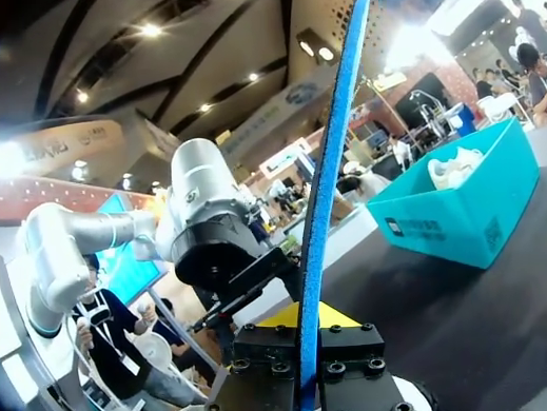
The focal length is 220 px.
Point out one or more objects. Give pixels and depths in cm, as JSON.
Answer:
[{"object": "insole", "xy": [328, 196], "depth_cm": 6.9}]

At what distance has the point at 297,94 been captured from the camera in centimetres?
608.5

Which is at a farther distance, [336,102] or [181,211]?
[181,211]

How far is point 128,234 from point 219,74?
19.510ft

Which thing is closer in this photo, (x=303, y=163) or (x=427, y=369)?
(x=427, y=369)

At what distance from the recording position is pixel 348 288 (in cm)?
51.5

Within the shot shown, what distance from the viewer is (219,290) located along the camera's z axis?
0.227 m

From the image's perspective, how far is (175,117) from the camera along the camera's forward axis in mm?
5453

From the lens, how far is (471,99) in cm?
342.8

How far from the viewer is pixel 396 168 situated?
2.151 meters

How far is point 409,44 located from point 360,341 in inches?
262.51

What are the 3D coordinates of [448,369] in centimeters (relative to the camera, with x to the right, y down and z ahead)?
(18.0, 17.7, 13.1)

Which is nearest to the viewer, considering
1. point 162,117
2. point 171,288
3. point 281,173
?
point 171,288

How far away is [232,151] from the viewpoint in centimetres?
697.1

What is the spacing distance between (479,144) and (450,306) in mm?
407

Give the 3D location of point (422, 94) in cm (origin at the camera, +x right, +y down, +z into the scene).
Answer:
(383.8, -316.2, 447.0)

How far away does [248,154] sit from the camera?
7074 mm

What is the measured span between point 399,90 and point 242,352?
674.6 centimetres
